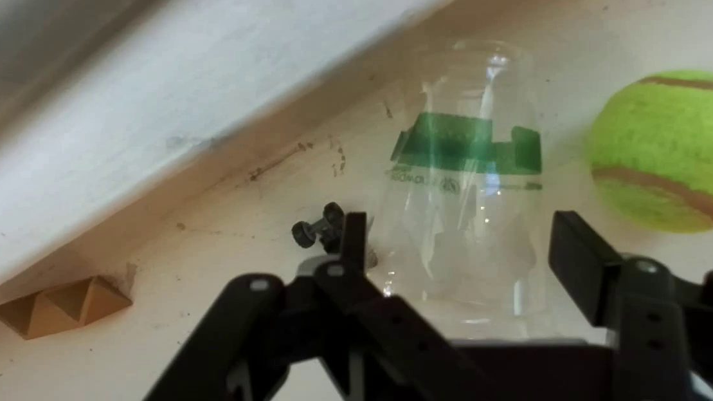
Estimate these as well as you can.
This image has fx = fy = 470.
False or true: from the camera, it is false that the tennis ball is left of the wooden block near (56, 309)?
true
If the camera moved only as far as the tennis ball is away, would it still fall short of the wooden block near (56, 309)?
yes
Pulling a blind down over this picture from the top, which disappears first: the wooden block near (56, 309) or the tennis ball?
the tennis ball
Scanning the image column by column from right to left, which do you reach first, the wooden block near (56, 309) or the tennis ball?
the tennis ball
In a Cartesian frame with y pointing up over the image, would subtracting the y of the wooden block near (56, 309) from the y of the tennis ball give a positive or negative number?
positive
